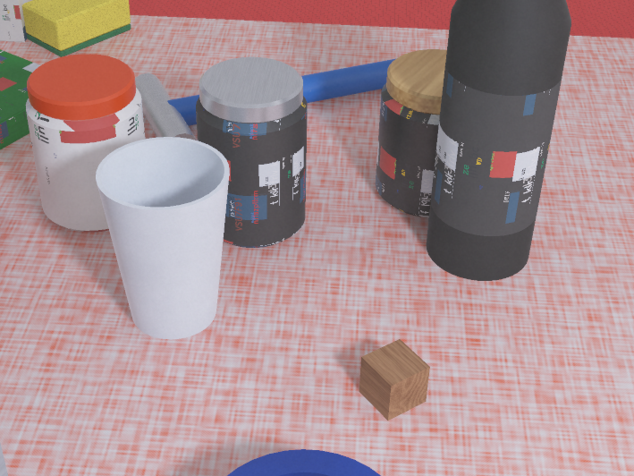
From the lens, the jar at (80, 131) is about 72.4 cm away.
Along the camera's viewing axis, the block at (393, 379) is 62.2 cm out.
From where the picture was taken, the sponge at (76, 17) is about 99.7 cm away.
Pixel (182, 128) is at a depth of 85.5 cm.
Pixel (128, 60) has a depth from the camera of 100.4 cm.
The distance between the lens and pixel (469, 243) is 72.9 cm.
